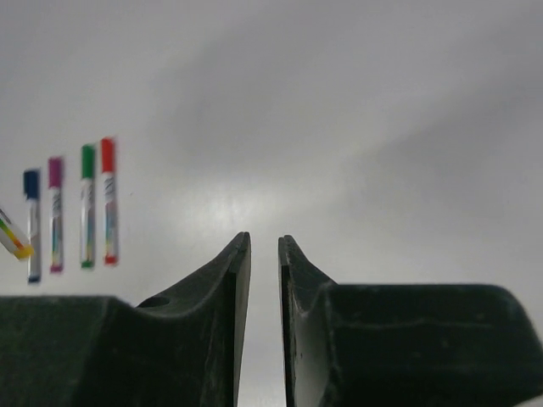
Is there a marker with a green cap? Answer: Yes, there is a green-capped marker on the left.
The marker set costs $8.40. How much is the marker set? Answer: $8.40
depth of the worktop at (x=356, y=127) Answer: 28.0 cm
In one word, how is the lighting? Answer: Dim
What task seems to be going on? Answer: Lining up or picking up markers
